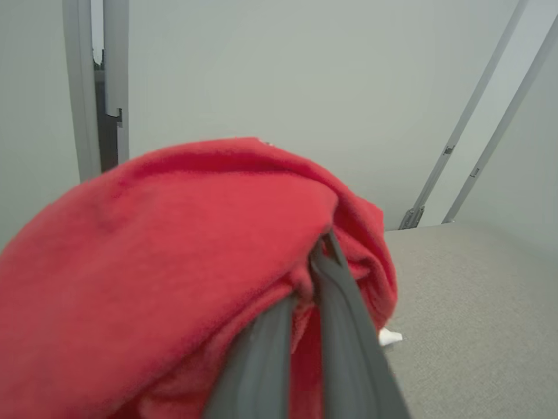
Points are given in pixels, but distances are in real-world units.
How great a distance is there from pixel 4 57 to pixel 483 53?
1.223 metres

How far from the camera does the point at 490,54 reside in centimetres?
90.3

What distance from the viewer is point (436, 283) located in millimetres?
473

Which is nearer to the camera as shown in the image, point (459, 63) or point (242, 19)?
point (242, 19)

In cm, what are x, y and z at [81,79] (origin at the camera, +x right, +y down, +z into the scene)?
(-30.7, -20.3, 46.2)

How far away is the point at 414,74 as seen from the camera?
79.4cm

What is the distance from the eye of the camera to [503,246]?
66.7 centimetres

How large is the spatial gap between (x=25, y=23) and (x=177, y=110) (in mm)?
232

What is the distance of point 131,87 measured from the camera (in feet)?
1.637

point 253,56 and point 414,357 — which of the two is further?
point 253,56

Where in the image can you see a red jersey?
(172,249)

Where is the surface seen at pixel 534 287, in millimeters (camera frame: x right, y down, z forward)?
(549, 168, 545)

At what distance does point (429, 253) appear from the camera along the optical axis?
554 millimetres

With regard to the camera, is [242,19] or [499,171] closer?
[242,19]

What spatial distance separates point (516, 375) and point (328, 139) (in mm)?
639

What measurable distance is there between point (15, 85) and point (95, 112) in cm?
10.4

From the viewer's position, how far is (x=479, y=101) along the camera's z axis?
2.797 ft

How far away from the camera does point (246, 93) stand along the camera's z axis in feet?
1.960
